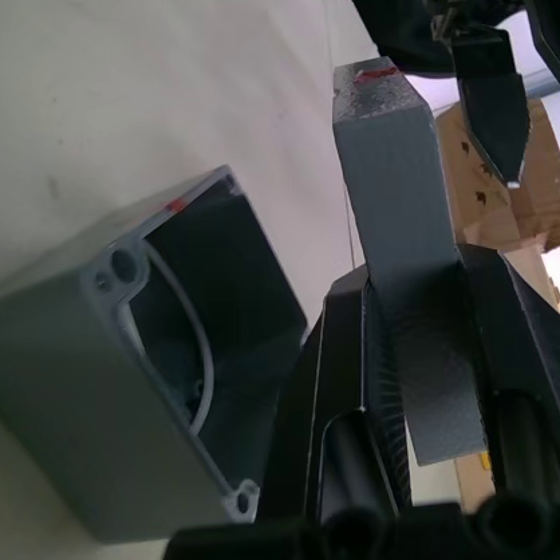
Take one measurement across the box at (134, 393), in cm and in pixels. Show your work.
Physical span ≈ 8.8 cm
Endpoints: (31, 456), (294, 297)
Apparent span = √((294 − 31)² + (456 − 297)²) = 307 px
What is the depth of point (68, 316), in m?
0.100
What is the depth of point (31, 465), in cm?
11.4
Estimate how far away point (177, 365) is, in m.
0.166
